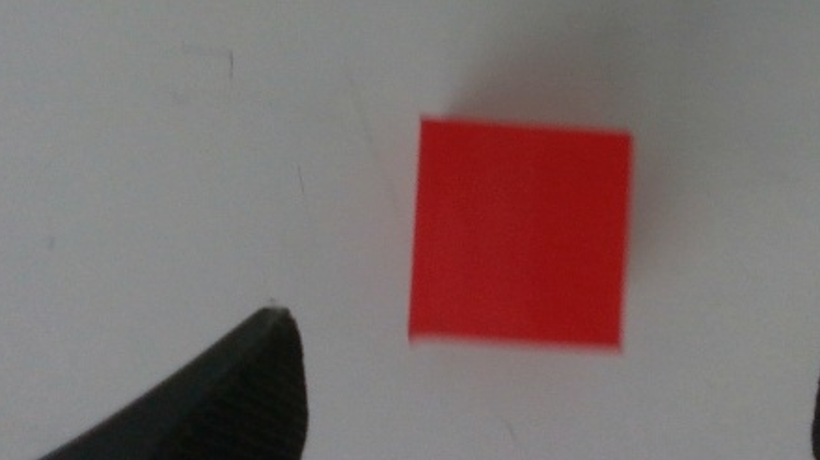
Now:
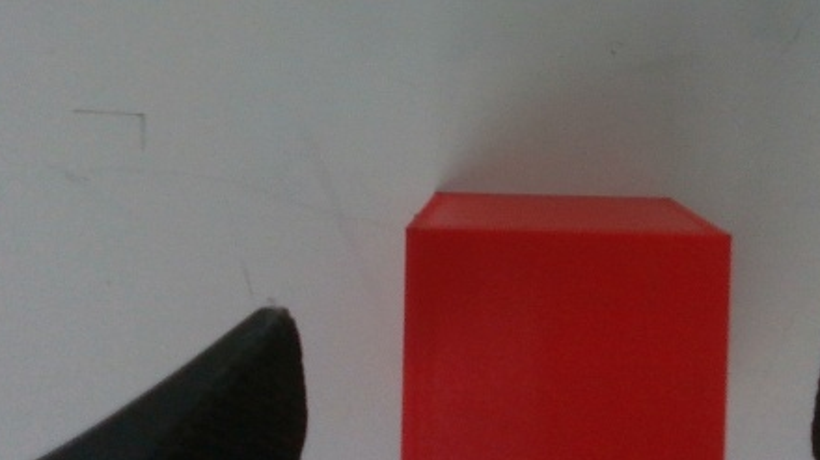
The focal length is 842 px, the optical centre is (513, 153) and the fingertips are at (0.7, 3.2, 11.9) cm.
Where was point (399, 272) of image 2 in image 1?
[410, 176]
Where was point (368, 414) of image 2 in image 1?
[384, 284]
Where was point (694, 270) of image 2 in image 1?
[606, 162]
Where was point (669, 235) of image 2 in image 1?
[591, 134]
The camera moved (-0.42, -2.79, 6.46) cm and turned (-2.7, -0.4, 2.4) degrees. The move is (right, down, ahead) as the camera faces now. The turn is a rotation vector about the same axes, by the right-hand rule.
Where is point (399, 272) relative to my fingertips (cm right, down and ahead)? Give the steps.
Same point in image 1: (410, 176)
Lens distortion: small
Without the rotation = (410, 176) rotated by (2.7, 0.4, -2.4) degrees = (416, 140)
Shift in y = 140 - 272 = -132 px
Pixels from centre = 140 - 153 = -13 px
Depth = (focal length · move down - pixels from centre · move ahead) / shift = (842 · (-2.79) - (-13) · 6.46) / (-132) = (-2349.18 - (-83.98)) / (-132) = -2265.2 / (-132) = 17.2 cm
Right of the camera = (x - centre x) · depth / focal length = (399 - 513) · 17.2 / 842 = -2.3 cm
Down from the camera = (y - centre y) · depth / focal length = (272 - 153) · 17.2 / 842 = 2.4 cm
Offset = (right, down, depth) - fingertips = (-2.3, 2.4, 17.2) - (0.7, 3.2, 11.9) = (-3.0, -0.8, 5.3) cm
Would the fingertips close on that exact spot? no
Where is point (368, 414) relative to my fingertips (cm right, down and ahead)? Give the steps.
Same point in image 1: (384, 284)
Lens distortion: small
Without the rotation = (384, 284) rotated by (2.7, 0.4, -2.4) degrees = (396, 249)
Shift in y = 249 - 414 = -165 px
Pixels from centre = 249 - 153 = 96 px
Depth = (focal length · move down - pixels from centre · move ahead) / shift = (842 · (-2.79) - 96 · 6.46) / (-165) = (-2349.18 - 620.16) / (-165) = -2969.34 / (-165) = 18.0 cm
Right of the camera = (x - centre x) · depth / focal length = (368 - 513) · 18.0 / 842 = -3.1 cm
Down from the camera = (y - centre y) · depth / focal length = (414 - 153) · 18.0 / 842 = 5.6 cm
Offset = (right, down, depth) - fingertips = (-3.1, 5.6, 18.0) - (0.7, 3.2, 11.9) = (-3.8, 2.4, 6.1) cm
Would the fingertips close on that exact spot? no
